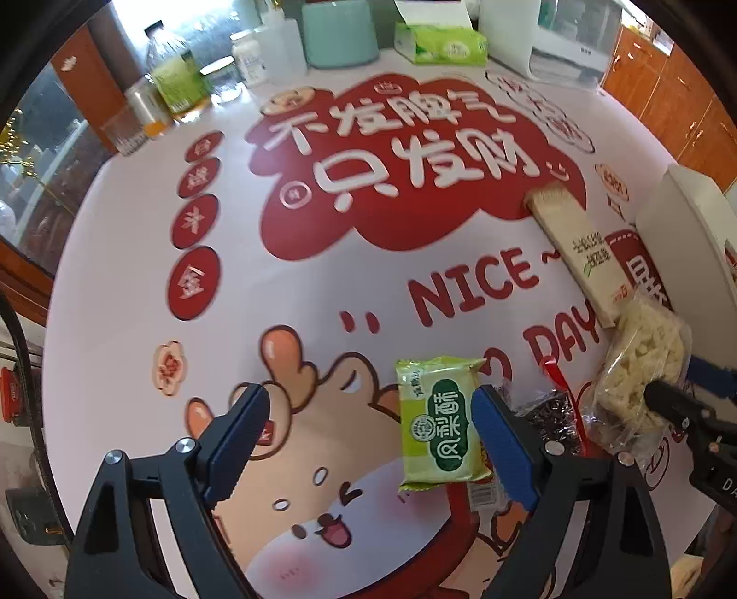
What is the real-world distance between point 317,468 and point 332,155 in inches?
9.47

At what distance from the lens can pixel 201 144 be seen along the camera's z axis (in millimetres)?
260

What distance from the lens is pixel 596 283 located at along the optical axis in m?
0.150

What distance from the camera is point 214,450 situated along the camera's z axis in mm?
68

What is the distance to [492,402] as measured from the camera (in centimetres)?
9.6

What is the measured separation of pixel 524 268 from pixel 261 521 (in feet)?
0.774

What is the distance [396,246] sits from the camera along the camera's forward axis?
18.4 cm

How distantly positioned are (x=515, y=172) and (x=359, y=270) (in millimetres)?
171

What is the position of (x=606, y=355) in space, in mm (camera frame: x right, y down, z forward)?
(170, 30, 146)

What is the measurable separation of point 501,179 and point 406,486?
237 mm

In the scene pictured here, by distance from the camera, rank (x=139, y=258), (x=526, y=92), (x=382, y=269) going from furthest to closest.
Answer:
1. (x=526, y=92)
2. (x=139, y=258)
3. (x=382, y=269)

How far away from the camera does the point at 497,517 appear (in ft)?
0.391

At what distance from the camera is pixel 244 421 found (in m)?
0.087

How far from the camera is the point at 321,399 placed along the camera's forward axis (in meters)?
0.153

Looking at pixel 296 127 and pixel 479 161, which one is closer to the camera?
pixel 479 161

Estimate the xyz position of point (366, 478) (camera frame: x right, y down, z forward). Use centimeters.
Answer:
(0.0, 9.0, 13.5)

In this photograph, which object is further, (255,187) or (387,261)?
(255,187)
